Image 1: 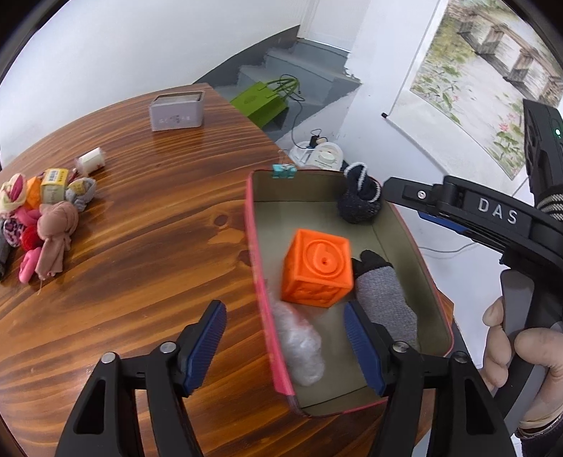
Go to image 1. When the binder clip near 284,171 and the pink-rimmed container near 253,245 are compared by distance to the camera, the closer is the pink-rimmed container.
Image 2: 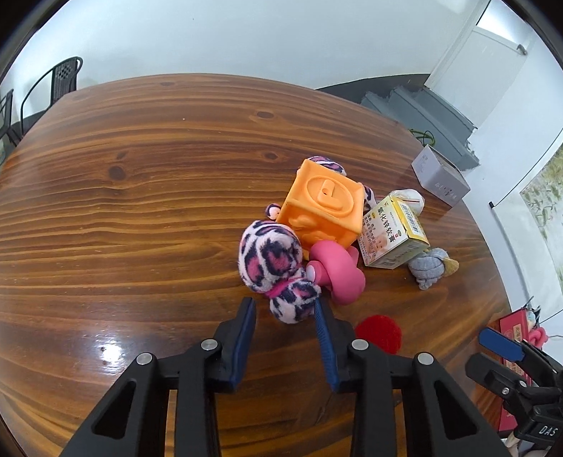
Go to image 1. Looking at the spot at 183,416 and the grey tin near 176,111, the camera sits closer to the spot at 183,416.
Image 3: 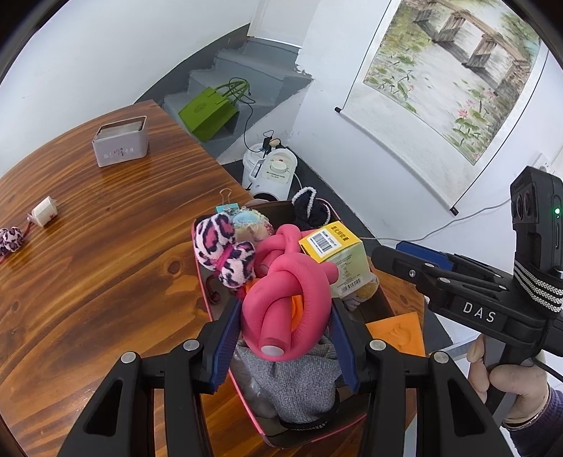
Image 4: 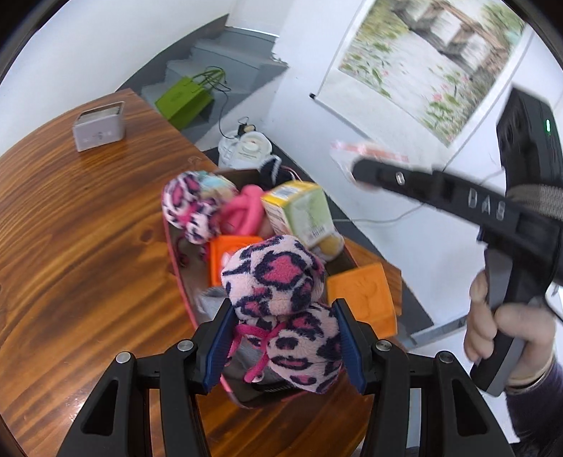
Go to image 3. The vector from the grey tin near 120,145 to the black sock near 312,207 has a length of 36.2cm.
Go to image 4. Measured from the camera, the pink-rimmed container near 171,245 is 18.1cm away.
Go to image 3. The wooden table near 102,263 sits 21.4cm from the camera.
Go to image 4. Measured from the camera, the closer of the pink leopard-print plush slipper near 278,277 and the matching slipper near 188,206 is the pink leopard-print plush slipper.
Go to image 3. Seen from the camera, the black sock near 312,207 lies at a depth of 26.8cm.
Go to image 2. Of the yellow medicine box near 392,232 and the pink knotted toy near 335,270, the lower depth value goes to the pink knotted toy.
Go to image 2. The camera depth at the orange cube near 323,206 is 14.5cm.
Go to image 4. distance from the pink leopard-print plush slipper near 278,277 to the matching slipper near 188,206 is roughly 12.4cm
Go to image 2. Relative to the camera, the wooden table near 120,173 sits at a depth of 17.8cm.
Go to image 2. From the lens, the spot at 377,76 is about 136.3cm away.
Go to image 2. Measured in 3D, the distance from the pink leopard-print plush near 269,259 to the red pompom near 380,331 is 9.2cm.
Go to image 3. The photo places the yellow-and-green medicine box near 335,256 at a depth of 17.2cm.
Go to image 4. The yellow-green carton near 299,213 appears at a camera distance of 19.0cm.
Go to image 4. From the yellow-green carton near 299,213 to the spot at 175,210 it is 11.0cm.
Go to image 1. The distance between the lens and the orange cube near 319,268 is 18.0cm.
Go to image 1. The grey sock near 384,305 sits 17.4cm from the camera.
